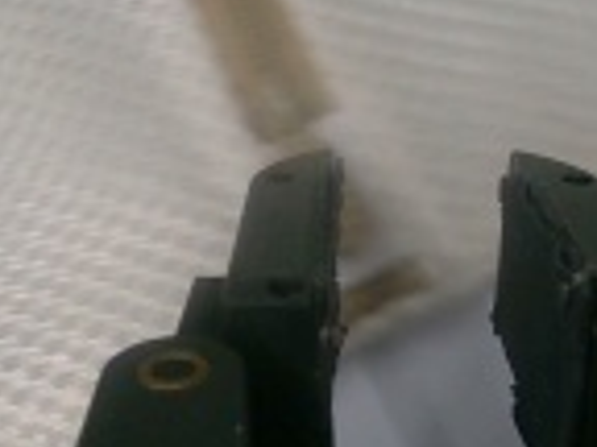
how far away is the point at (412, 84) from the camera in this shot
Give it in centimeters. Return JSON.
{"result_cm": 15.8}
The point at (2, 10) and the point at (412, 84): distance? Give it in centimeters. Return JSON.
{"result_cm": 7.8}
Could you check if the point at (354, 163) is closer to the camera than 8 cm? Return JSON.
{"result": false}
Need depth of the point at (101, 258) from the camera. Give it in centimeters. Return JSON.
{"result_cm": 14.8}
